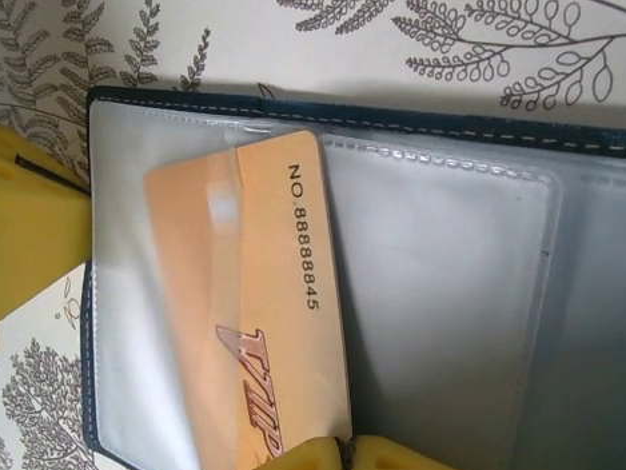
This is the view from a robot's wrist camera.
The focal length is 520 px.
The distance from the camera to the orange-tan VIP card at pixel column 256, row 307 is 11 cm.
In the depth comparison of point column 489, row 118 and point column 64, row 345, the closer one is point column 489, row 118.
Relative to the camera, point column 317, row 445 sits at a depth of 8 cm.
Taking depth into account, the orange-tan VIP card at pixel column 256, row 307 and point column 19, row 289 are 6 cm apart.
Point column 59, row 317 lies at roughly 16 cm from the camera.
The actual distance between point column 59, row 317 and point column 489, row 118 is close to 14 cm.
